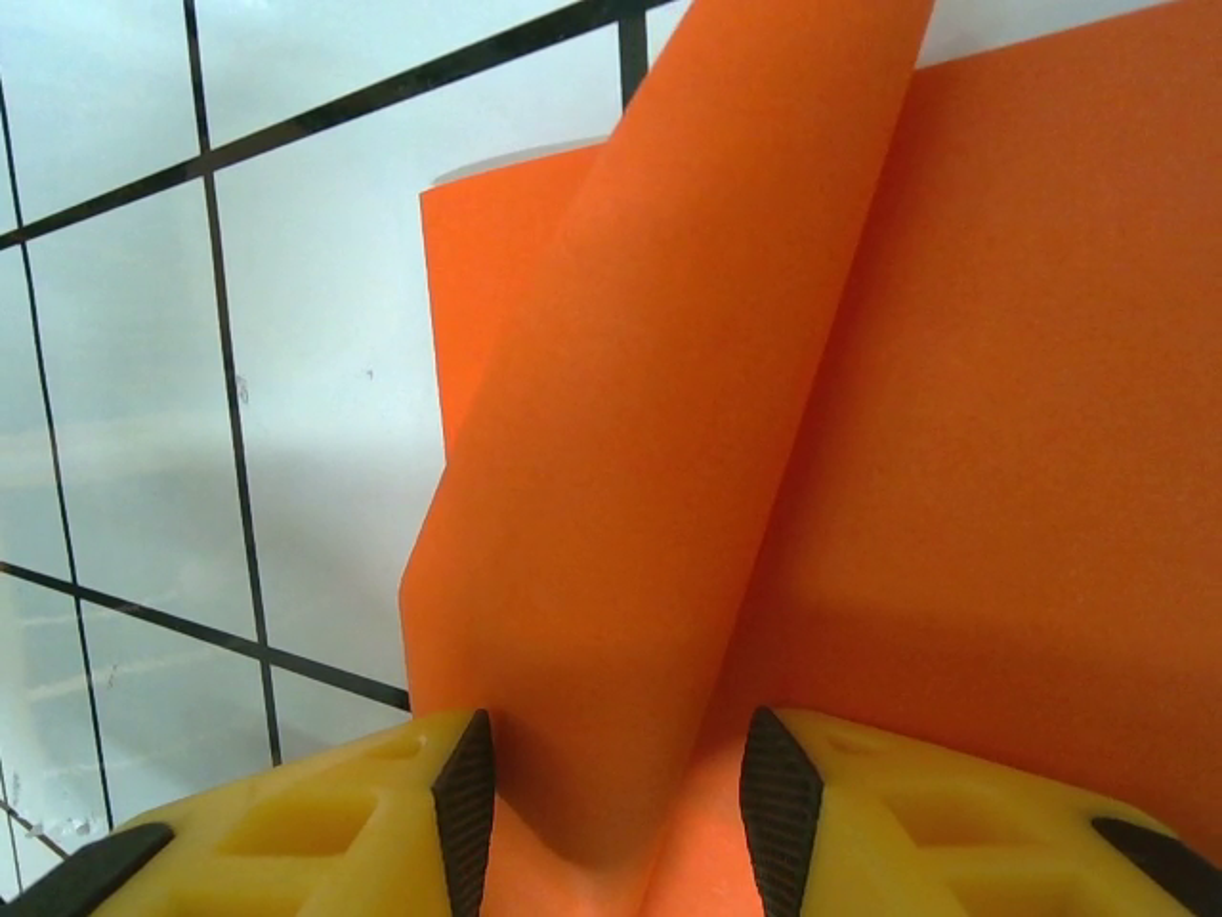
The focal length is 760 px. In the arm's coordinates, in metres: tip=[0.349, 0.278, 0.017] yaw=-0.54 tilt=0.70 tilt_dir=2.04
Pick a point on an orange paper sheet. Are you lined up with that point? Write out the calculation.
Orange paper sheet: at (986, 577)
Where the gripper would land, going straight down: (627, 745)
Offset right in the picture ≈ 0.038 m
Offset up in the picture ≈ 0.025 m
Picture right, in the arm's axes = (cos(yaw), sin(yaw)) = (cos(-0.54), sin(-0.54)) = (0.858, -0.514)
Picture up, in the arm's axes = (-sin(yaw), cos(yaw)) = (0.514, 0.858)
Move = offset right × picture right + offset up × picture up = 0.038 × (0.858, -0.514) + 0.025 × (0.514, 0.858) = (0.045, 0.002) m
Goal = tip + move = (0.349, 0.278) + (0.045, 0.002) = (0.394, 0.280) m
Distance to move = √(0.045² + 0.002²) = 0.045 m
Lined up (within 0.02 m)? 0.045 ≥ 0.02, so no
